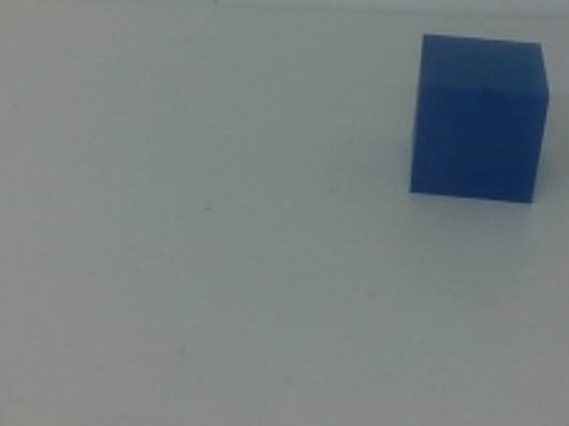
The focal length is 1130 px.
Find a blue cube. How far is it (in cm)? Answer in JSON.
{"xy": [482, 76], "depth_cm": 44.9}
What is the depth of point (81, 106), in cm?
53.3
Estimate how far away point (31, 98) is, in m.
0.539
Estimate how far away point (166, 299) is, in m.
0.407
